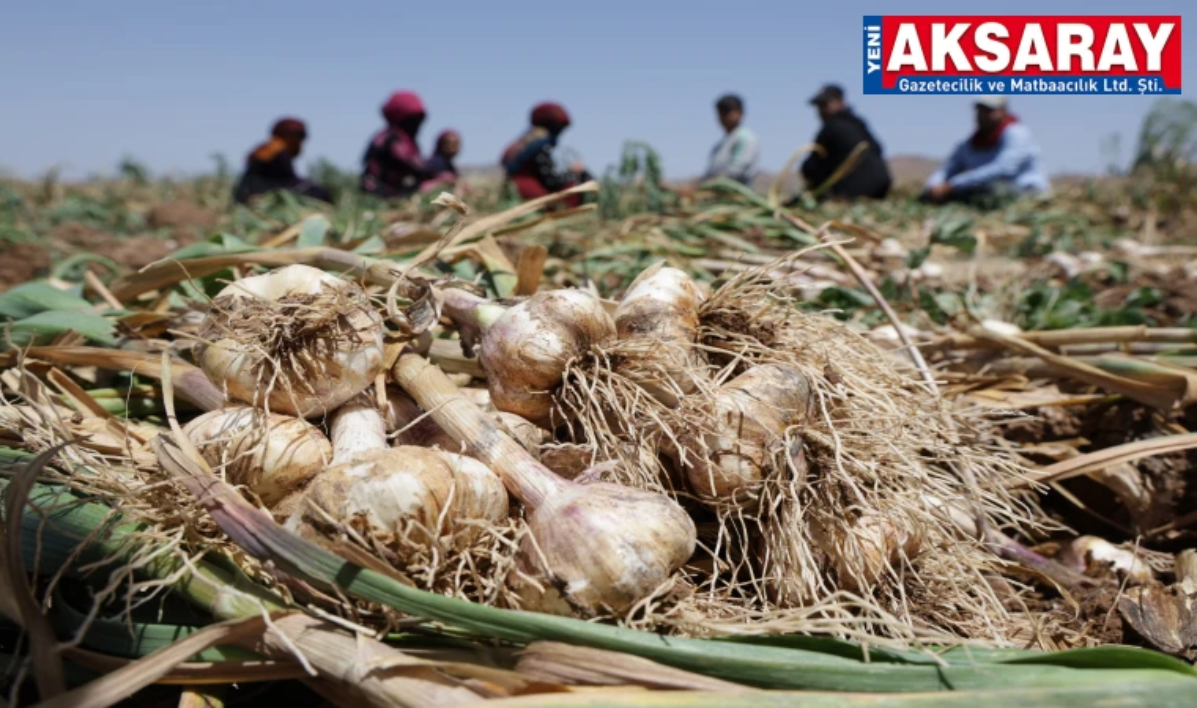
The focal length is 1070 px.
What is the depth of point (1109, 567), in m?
0.491
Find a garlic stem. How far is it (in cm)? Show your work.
Location: (476, 431)
Opposite edges: (399, 361), (550, 496)
Span in pixels = sqrt((550 - 399)^2 + (496 - 361)^2) = 203 px
True span: about 7.7 cm
Distance from the camera = focal length * true span / span in pixels = 1070 * 7.7 / 203 = 40.6 cm
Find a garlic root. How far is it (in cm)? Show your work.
Location: (563, 515)
Opposite edges: (392, 370), (651, 590)
Span in pixels = sqrt((651 - 392)^2 + (590 - 370)^2) = 340 px
True span: about 11.7 cm
Distance from the camera = focal length * true span / span in pixels = 1070 * 11.7 / 340 = 36.8 cm
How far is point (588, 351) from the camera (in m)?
0.429
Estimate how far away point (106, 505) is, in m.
0.405
